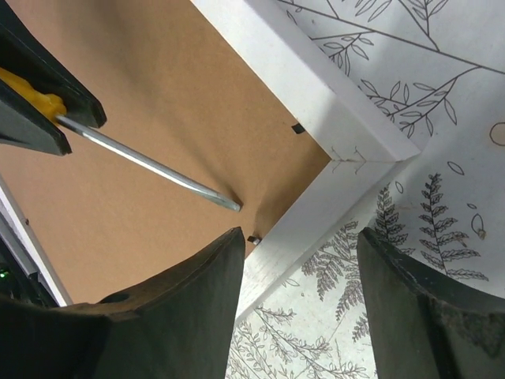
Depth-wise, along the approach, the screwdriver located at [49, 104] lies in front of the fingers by 4 centimeters.
